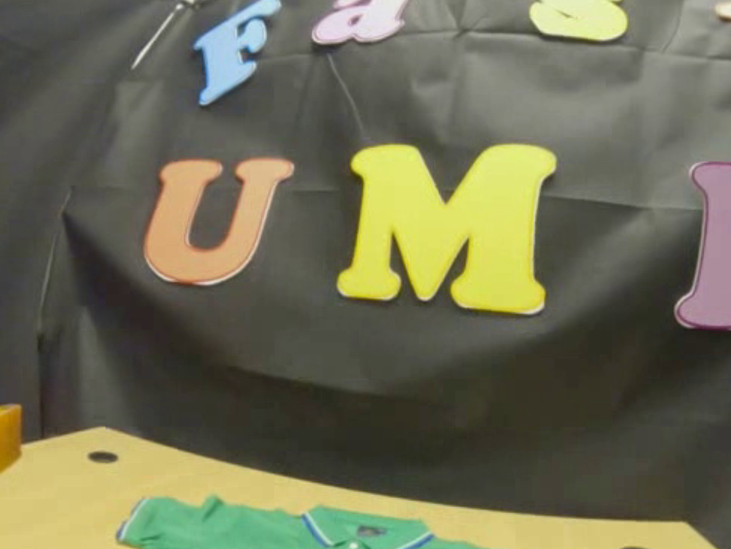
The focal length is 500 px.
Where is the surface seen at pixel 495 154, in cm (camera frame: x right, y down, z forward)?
(20.9, -23.7, 77.6)

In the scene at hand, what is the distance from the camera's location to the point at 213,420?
865mm

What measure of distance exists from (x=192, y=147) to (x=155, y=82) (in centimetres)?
33.4

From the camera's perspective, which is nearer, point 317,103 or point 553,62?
point 553,62

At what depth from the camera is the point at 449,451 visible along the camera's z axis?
73.0 cm

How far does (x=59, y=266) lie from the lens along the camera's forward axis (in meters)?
0.973

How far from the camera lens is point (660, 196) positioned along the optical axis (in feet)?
2.132

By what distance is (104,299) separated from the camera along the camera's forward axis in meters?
0.971

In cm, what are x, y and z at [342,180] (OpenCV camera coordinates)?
(-4.6, -19.9, 88.1)

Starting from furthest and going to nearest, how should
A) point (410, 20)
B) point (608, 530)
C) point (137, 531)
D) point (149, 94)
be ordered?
point (149, 94) → point (410, 20) → point (608, 530) → point (137, 531)

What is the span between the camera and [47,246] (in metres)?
0.951

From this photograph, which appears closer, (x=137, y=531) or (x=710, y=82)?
(x=137, y=531)

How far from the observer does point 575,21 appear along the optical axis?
77.4 cm

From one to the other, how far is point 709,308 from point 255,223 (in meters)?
0.806

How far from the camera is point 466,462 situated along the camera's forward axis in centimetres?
71.9

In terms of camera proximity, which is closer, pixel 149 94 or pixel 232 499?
pixel 232 499

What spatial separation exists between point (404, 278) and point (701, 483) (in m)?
0.636

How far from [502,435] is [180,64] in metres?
1.263

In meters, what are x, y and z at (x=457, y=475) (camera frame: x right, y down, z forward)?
(0.146, 0.375, 0.721)

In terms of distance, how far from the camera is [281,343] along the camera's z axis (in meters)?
0.835

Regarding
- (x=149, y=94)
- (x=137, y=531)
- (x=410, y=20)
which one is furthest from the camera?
(x=149, y=94)

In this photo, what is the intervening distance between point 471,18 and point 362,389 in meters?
0.858

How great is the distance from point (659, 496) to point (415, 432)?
437 mm
